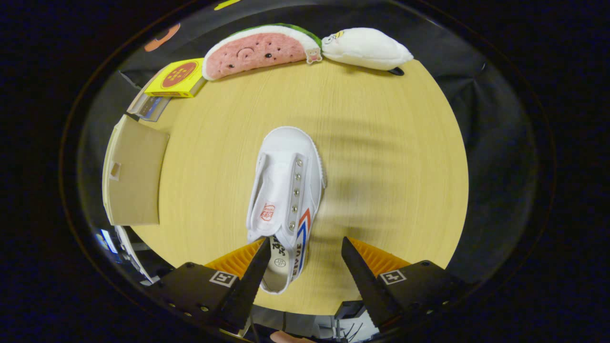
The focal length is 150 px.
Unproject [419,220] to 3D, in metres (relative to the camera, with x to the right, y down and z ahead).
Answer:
(0.180, 0.086, 0.194)

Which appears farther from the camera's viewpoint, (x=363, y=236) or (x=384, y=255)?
(x=363, y=236)

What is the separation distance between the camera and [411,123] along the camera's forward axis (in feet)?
0.740

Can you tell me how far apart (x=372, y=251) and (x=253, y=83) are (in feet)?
1.295

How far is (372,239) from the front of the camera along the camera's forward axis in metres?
0.194

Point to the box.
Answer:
(133, 176)

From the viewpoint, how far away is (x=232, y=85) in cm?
27.5

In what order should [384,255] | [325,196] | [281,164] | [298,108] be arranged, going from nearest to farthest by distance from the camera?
[384,255], [281,164], [325,196], [298,108]

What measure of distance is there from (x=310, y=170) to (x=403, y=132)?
0.613 ft

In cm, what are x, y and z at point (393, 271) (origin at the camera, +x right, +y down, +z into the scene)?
(5.2, 7.0, 6.5)

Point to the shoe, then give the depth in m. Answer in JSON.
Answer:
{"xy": [286, 200], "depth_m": 0.153}

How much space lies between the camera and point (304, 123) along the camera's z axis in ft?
0.783

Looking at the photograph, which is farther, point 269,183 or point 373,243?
point 373,243

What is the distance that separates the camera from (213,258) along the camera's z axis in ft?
0.657

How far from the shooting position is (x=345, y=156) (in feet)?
0.731

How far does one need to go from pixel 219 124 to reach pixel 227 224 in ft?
0.715

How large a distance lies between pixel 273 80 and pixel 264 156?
0.228 meters

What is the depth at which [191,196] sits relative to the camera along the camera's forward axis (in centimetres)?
22.8

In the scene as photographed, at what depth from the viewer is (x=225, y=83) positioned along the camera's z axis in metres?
0.281
